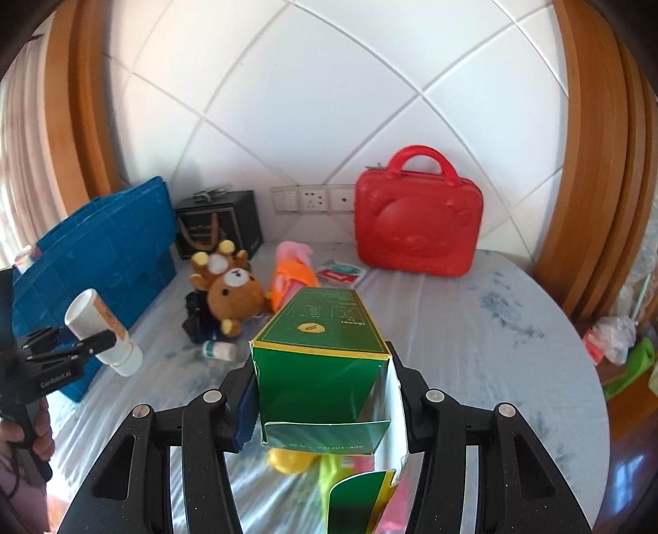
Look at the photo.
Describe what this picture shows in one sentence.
A black gripper holds an open cardboard carton above a cluttered round table with soft toys, a basket and a small case on it, against a white tiled wall.
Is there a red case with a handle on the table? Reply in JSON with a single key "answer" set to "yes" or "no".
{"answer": "yes"}
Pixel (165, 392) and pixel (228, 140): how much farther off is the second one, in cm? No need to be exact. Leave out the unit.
23
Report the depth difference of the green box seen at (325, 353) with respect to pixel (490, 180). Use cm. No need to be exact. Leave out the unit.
-47
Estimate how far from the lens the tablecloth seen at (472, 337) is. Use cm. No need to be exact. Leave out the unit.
43
